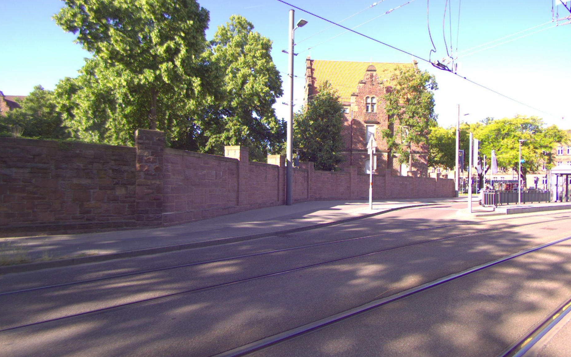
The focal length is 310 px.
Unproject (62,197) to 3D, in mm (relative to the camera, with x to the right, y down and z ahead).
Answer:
(-5745, 479, 8004)

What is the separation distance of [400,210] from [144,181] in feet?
42.5

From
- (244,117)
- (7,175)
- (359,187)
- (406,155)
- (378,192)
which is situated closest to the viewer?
(7,175)

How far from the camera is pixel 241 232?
851 cm

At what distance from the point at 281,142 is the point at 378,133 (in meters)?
16.4

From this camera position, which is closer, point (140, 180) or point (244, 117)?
point (140, 180)

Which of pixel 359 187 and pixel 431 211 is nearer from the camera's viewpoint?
pixel 431 211

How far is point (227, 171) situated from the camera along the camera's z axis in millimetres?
12354

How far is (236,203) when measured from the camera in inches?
502

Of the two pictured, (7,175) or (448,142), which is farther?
(448,142)

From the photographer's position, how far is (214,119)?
39618mm

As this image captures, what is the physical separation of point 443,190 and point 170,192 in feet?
110

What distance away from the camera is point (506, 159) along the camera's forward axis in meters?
45.9

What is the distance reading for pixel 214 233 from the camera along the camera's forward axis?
8.17 metres

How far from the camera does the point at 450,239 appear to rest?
829 centimetres

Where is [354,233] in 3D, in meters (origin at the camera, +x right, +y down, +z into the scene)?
(2.06, 1.59, 9.08)

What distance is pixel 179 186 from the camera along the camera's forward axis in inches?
389

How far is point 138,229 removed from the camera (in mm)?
8587

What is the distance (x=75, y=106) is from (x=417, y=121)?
33344mm

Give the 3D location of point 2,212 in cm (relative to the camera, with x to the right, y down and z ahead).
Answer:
(-672, 77, 739)

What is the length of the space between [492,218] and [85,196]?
614 inches

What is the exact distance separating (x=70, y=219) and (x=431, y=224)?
11.5m

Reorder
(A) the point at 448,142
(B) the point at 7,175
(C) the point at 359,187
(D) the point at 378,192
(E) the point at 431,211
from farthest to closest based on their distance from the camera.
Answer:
(A) the point at 448,142 > (D) the point at 378,192 > (C) the point at 359,187 > (E) the point at 431,211 > (B) the point at 7,175
